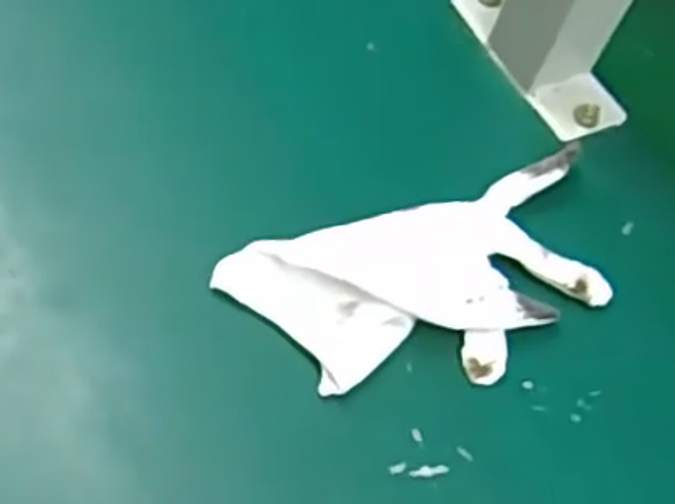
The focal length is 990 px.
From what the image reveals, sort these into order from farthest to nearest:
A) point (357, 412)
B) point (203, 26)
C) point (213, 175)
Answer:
point (203, 26) > point (213, 175) > point (357, 412)

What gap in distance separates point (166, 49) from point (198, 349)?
0.159 metres

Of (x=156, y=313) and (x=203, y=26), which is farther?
(x=203, y=26)

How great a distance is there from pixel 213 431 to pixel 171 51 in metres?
0.193

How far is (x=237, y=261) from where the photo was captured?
0.407 meters

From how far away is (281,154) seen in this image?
0.448 meters

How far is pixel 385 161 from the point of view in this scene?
17.89 inches

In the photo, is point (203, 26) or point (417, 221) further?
point (203, 26)

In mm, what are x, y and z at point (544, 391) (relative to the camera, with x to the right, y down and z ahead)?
(82, 56, 413)

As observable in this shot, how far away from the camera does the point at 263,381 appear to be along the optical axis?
15.52 inches

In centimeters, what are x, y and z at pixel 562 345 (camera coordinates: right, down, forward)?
(9.2, 3.9, 42.4)

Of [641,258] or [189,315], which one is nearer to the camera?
[189,315]

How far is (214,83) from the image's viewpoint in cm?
46.7

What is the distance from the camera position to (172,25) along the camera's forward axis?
483mm

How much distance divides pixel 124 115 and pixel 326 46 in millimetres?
106

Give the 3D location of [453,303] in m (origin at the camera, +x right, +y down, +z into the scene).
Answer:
(0.046, 0.021, 0.410)

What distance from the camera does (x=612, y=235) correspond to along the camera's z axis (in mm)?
460

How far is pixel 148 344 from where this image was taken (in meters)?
0.393

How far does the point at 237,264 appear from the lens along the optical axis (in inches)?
15.98

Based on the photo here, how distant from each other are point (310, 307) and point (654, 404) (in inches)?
5.68

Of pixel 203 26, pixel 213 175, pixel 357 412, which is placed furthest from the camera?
pixel 203 26

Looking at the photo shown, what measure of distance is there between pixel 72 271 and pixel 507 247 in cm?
18.4

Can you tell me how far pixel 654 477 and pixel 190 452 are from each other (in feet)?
0.591
